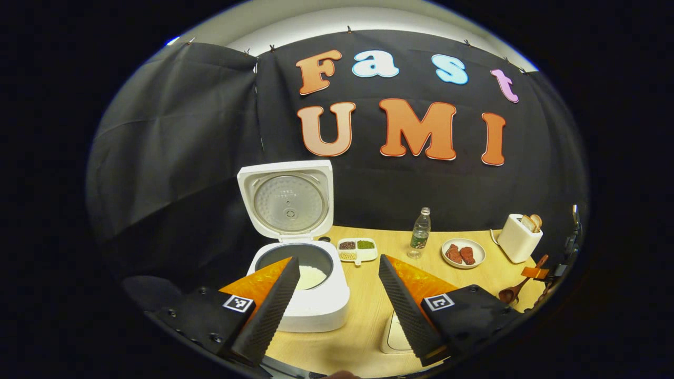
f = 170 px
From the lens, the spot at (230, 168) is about 73 cm away.
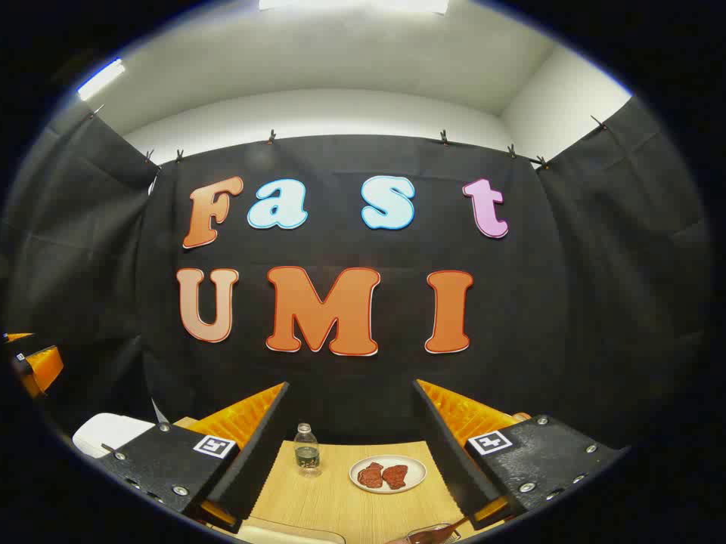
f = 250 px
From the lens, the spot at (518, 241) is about 81 cm away.
